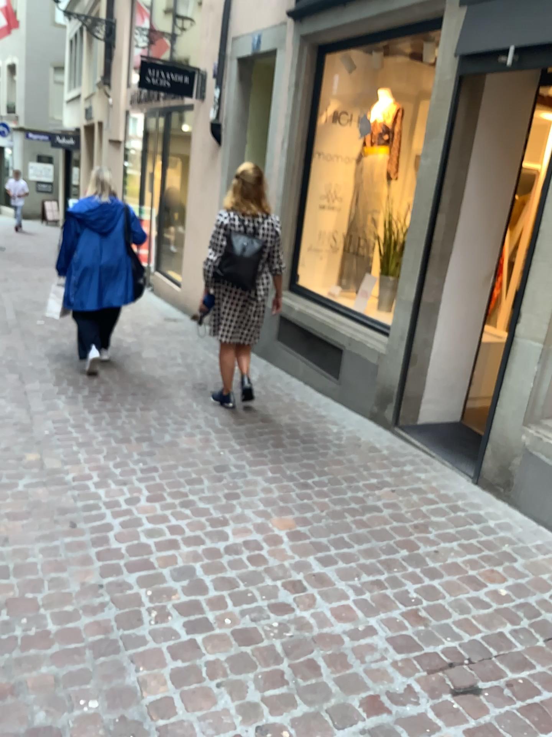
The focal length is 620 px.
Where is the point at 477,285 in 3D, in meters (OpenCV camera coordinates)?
(1.30, -0.48, 3.98)

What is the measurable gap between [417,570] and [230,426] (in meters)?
1.72

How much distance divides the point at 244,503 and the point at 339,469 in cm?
69

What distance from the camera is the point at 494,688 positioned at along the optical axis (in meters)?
1.92

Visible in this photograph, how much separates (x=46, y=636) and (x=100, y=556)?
0.48 metres

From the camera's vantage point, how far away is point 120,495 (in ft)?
9.69

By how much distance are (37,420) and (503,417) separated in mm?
2701

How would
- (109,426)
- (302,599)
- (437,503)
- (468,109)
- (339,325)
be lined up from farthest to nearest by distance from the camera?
(339,325)
(109,426)
(468,109)
(437,503)
(302,599)

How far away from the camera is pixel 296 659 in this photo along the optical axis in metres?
1.97

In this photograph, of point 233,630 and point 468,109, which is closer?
point 233,630

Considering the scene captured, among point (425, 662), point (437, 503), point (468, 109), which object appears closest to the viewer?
point (425, 662)

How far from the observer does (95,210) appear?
4684 millimetres

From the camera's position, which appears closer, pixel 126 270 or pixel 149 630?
pixel 149 630

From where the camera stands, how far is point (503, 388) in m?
3.17

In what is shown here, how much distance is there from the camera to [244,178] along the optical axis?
397 cm

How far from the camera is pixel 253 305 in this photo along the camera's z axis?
409 cm

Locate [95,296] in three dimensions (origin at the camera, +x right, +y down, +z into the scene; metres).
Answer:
(-1.39, -0.49, 4.79)

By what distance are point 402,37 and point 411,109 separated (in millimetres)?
454

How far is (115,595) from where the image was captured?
221cm

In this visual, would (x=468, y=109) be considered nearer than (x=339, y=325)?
Yes

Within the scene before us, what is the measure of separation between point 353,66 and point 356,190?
91cm

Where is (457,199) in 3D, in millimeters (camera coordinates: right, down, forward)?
(1078, -956, 3668)

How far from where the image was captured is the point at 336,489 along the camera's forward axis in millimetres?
3180
